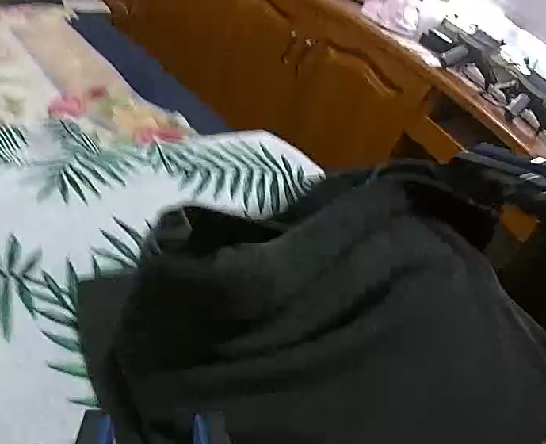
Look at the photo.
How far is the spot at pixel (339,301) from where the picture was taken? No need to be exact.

About 21 cm.

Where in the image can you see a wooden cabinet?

(264,36)

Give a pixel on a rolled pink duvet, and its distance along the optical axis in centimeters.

No rolled pink duvet in view, so I can't say.

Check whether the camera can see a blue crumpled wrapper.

No

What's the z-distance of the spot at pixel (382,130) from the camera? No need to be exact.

Around 126 cm.

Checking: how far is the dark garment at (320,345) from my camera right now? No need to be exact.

Looks like 19 cm.

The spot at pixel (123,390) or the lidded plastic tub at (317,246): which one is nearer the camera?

I can't see the lidded plastic tub here.

